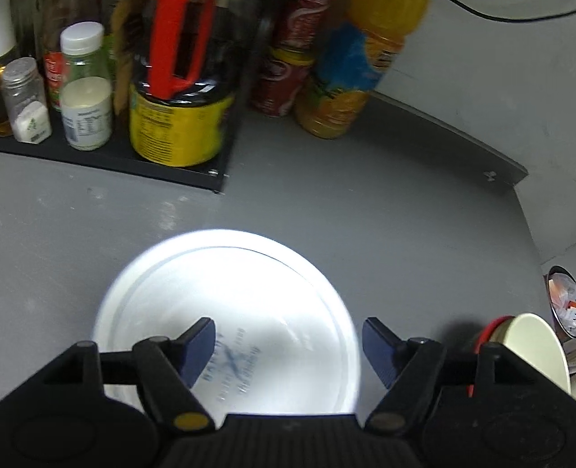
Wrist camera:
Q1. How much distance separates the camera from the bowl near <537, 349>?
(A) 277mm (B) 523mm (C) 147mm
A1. A

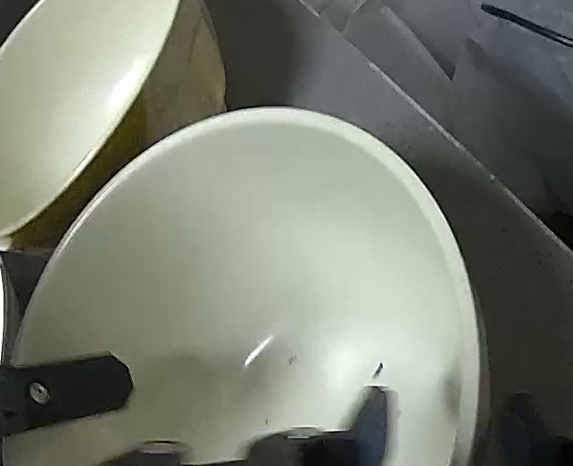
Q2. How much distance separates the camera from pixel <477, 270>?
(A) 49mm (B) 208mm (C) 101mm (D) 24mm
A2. B

